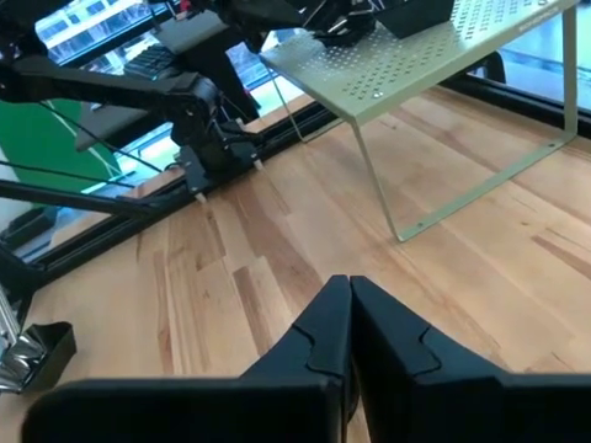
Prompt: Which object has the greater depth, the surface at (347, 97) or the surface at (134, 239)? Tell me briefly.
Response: The surface at (134, 239), I'd say.

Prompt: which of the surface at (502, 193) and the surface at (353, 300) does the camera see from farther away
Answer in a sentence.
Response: The farther one is the surface at (502, 193).

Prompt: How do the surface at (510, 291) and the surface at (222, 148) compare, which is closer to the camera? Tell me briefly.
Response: The surface at (510, 291), I think.

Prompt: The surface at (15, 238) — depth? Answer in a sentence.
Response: That's 303.1 centimeters.

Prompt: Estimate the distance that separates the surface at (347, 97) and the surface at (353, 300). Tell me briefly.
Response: approx 29.1 centimeters

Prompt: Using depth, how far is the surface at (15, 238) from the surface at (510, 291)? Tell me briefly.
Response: Straight line: 352.1 centimeters.

